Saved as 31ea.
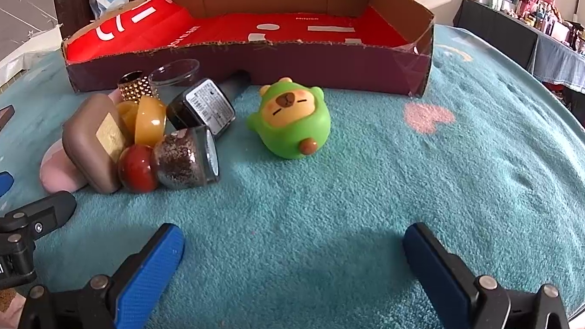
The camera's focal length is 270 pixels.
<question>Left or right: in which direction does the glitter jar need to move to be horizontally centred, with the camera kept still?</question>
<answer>right</answer>
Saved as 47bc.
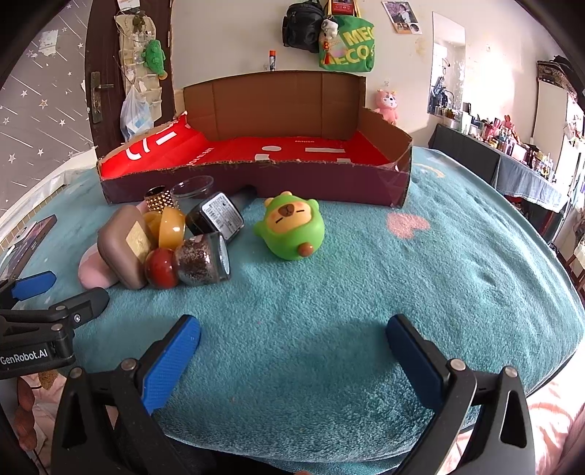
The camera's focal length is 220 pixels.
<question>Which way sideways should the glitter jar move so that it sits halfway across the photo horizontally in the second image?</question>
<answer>right</answer>
